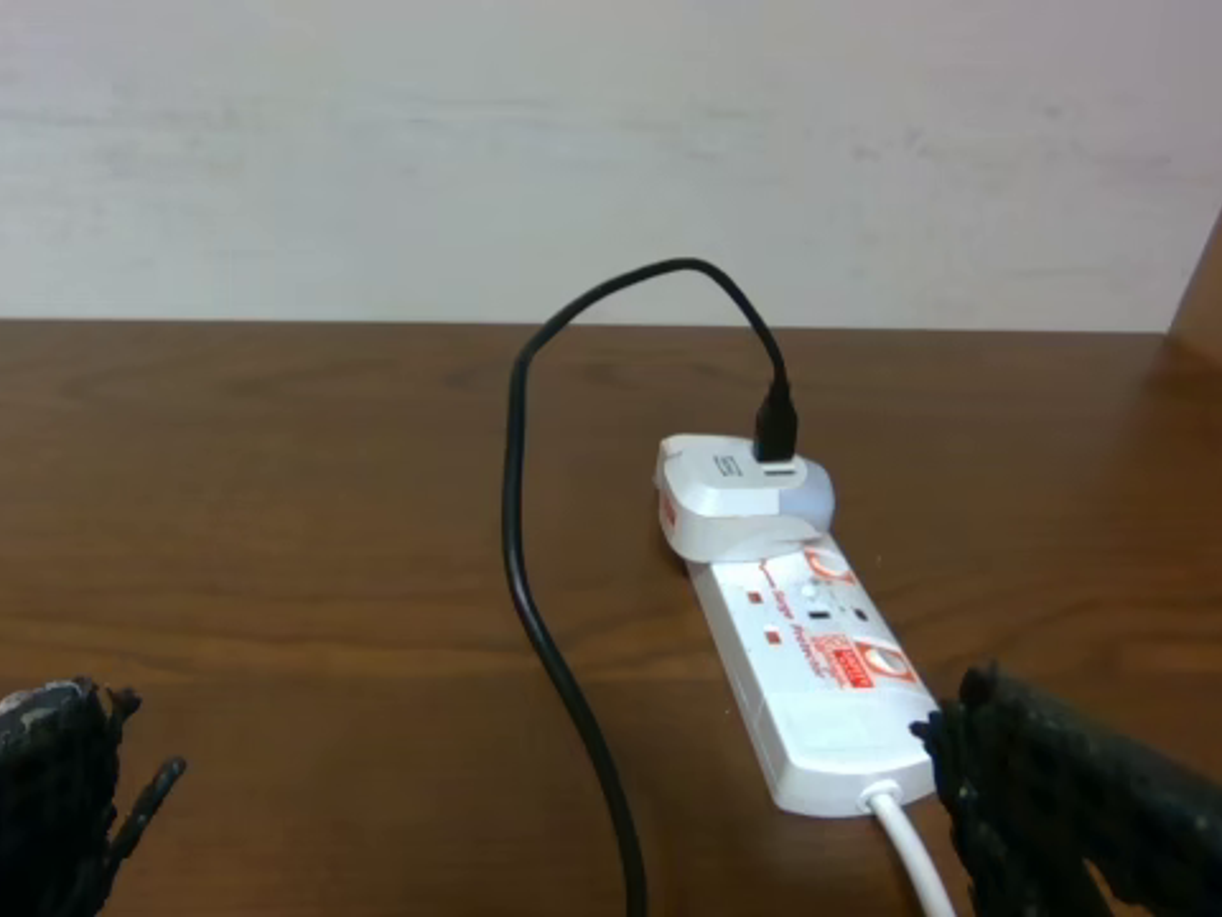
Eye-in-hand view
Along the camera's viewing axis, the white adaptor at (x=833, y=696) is 28.4cm out.
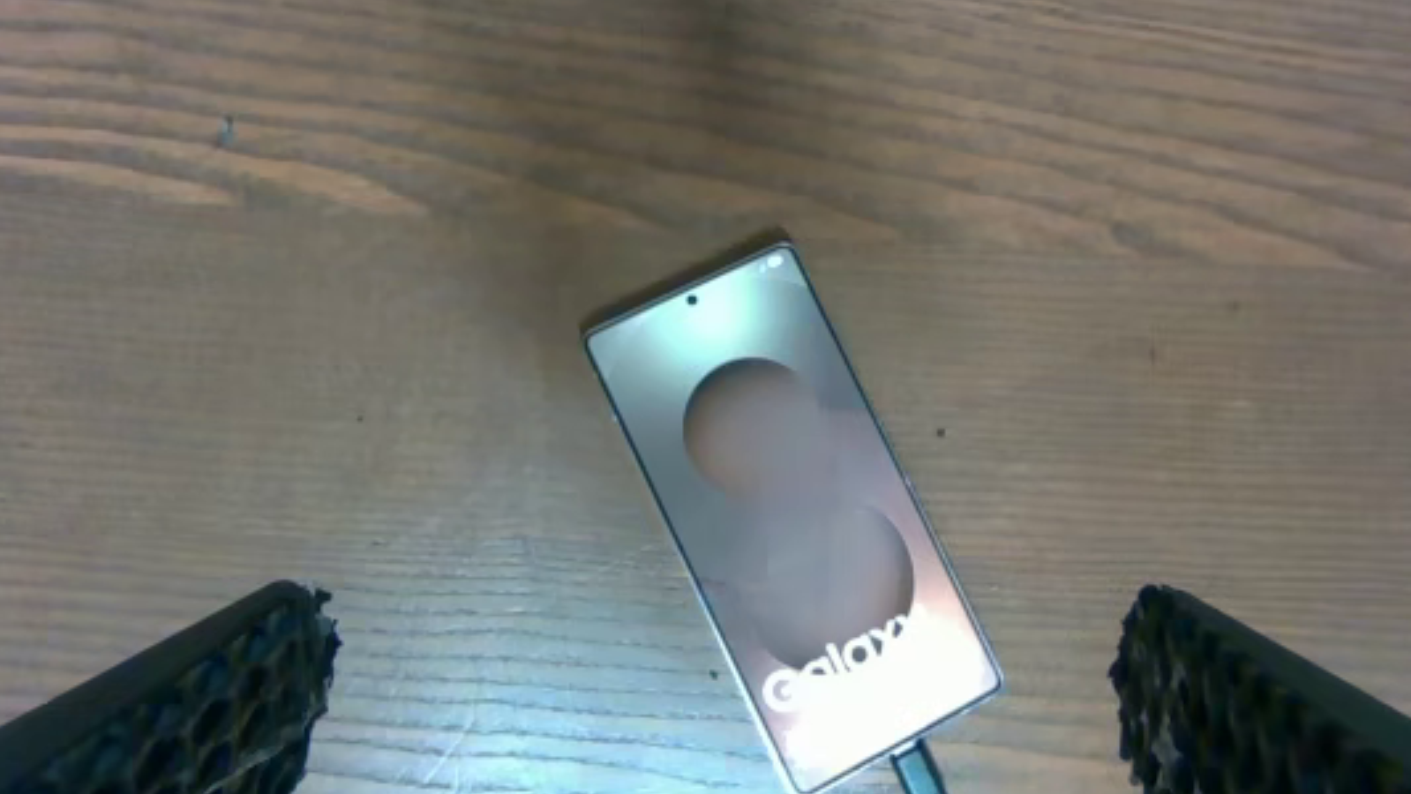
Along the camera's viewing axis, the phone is 27.2cm out.
